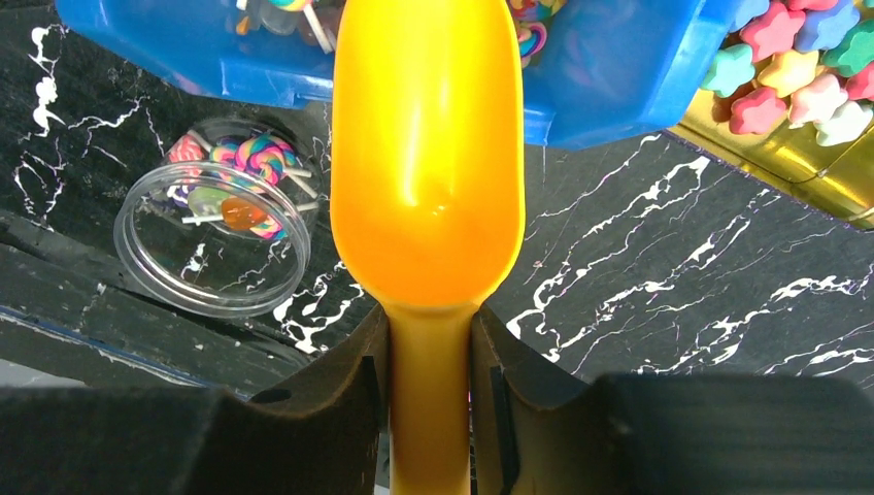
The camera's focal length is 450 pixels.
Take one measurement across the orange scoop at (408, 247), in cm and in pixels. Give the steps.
Actual size ≈ 5.5 cm
Opposite edges: (336, 247), (520, 247)
Apparent size = 520 − 336 = 184 px
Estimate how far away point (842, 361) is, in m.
0.379
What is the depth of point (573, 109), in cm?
15.8
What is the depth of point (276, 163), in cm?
22.4
